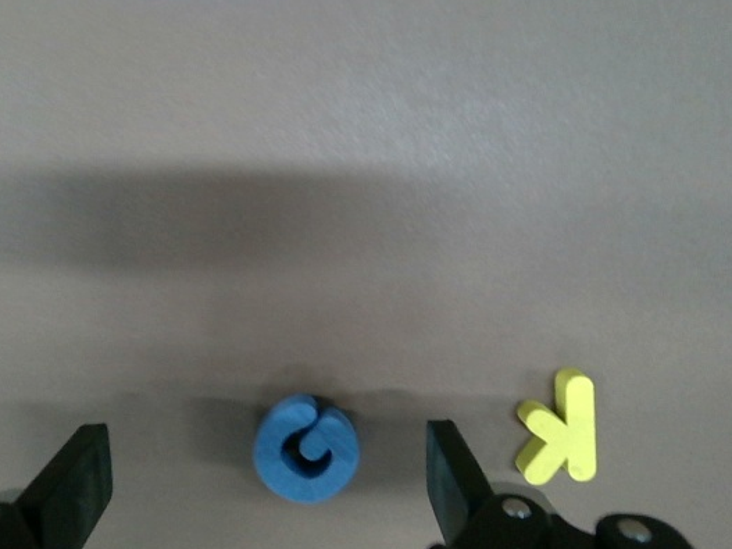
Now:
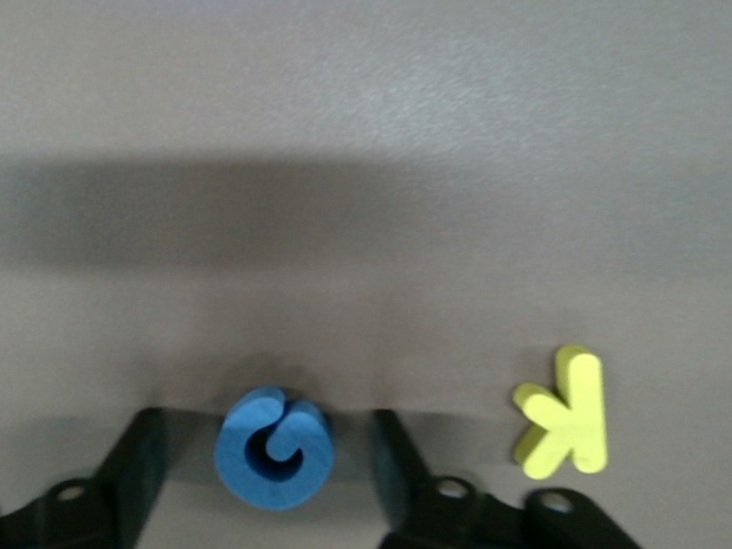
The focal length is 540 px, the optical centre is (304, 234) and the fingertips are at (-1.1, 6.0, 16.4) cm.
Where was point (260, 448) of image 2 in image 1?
[294, 447]
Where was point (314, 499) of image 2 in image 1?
[337, 495]
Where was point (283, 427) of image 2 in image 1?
[315, 430]
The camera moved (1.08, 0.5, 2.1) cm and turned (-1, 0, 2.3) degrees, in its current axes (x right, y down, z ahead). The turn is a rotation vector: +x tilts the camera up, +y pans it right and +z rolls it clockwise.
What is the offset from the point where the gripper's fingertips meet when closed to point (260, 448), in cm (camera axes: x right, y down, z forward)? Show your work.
Same point in image 1: (294, 447)
Lens distortion: small
Without the rotation = (294, 447) rotated by (1, 0, -2.3) degrees = (302, 436)
Disparity in x = 302 - 260 = 42 px
Pixels from centre = 302 - 304 = -2 px
Depth = (focal length * move right - pixels from centre * move ahead) / disparity = (540 * 1.08 - (-2) * 2.1) / 42 = (583.2 - (-4.2)) / 42 = 587.4 / 42 = 14.0 cm
Right of the camera = (x - centre x) * depth / focal length = (260 - 304) * 14.0 / 540 = -1.1 cm
Down from the camera = (y - centre y) * depth / focal length = (448 - 234) * 14.0 / 540 = 5.5 cm
From the fingertips = (right, down, depth) - fingertips = (-1.1, 5.5, 14.0) - (-1.1, 6.0, 16.4) = (0.0, -0.5, -2.4) cm
Would the fingertips close on that exact spot? yes
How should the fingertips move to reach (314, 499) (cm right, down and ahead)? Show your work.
Same point in image 1: (337, 495)
Lens distortion: small
Without the rotation = (337, 495) rotated by (1, 0, -2.3) degrees = (347, 482)
Disparity in x = 347 - 314 = 33 px
Pixels from centre = 347 - 304 = 43 px
Depth = (focal length * move right - pixels from centre * move ahead) / disparity = (540 * 1.08 - 43 * 2.1) / 33 = (583.2 - 90.3) / 33 = 492.9 / 33 = 14.9 cm
Right of the camera = (x - centre x) * depth / focal length = (314 - 304) * 14.9 / 540 = 0.3 cm
Down from the camera = (y - centre y) * depth / focal length = (499 - 234) * 14.9 / 540 = 7.3 cm
From the fingertips = (right, down, depth) - fingertips = (0.3, 7.3, 14.9) - (-1.1, 6.0, 16.4) = (1.4, 1.3, -1.5) cm
Would the fingertips close on that exact spot? maybe
